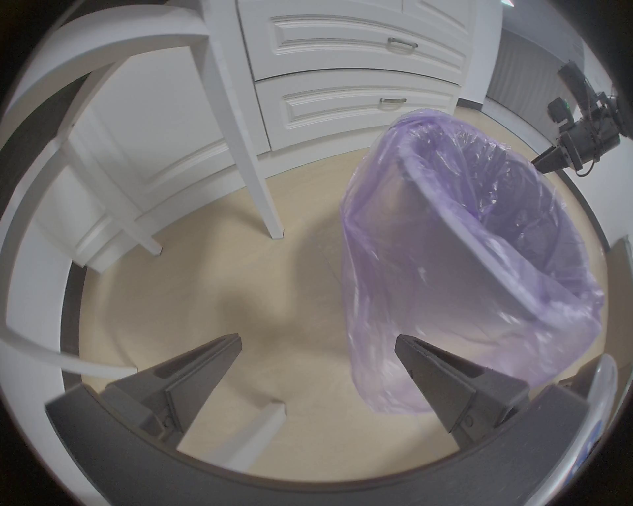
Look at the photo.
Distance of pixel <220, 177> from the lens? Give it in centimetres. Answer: about 40.8 cm
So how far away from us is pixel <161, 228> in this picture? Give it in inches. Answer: about 16.6 in
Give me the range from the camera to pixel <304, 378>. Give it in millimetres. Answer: about 236 mm
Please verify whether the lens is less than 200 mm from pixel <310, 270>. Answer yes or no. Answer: no
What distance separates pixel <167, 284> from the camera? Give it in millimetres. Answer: about 332 mm
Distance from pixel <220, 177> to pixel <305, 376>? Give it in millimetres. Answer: about 504 mm
